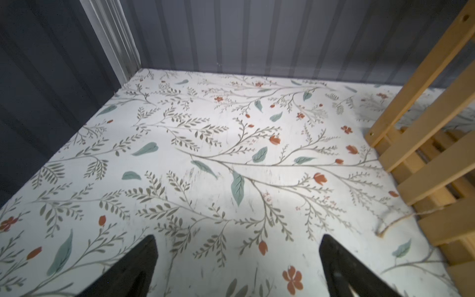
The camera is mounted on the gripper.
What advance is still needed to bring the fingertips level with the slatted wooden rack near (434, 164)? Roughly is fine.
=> Depth-wise, along the approach, the slatted wooden rack near (434, 164) lies in front of the fingers by 7 cm.
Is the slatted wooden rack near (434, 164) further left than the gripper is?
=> no
